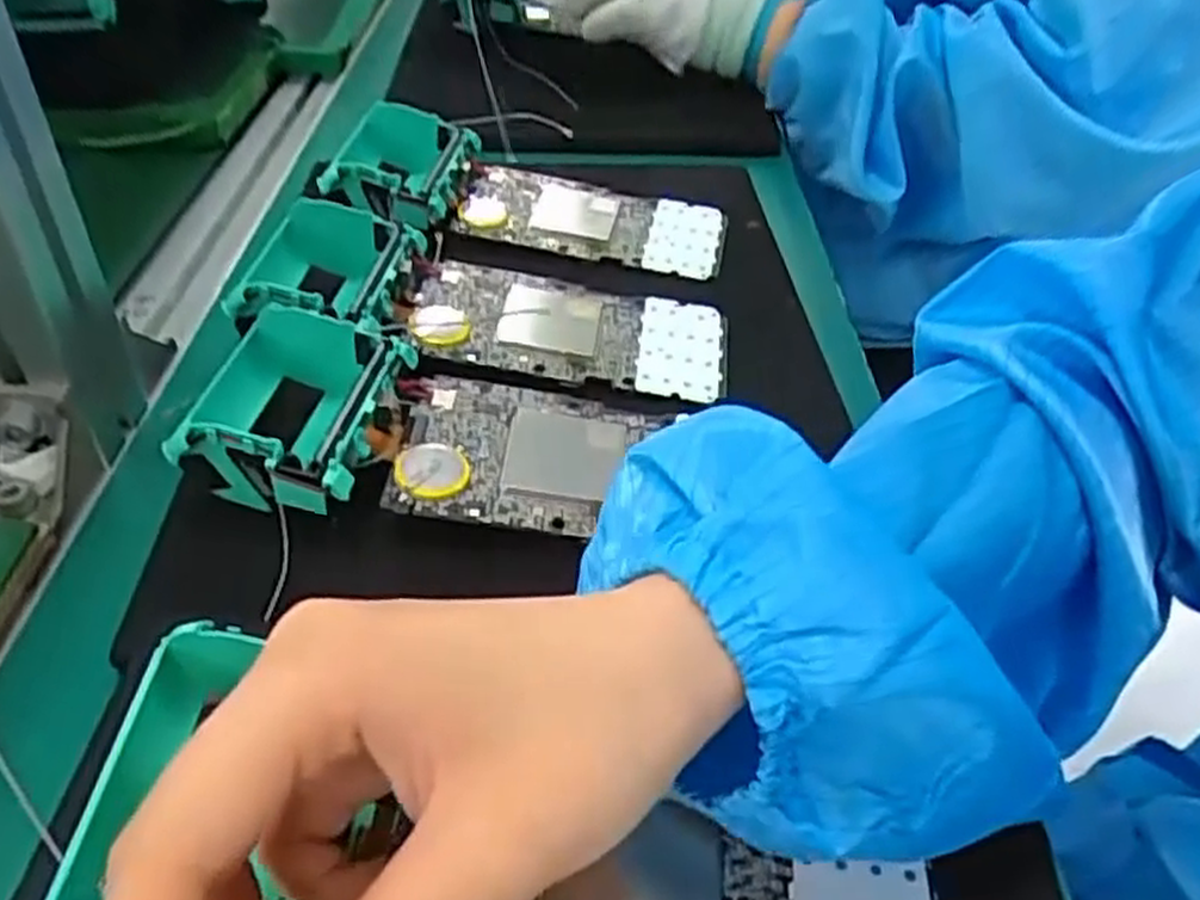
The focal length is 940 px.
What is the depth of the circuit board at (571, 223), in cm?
46.8
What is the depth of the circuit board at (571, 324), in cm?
39.3
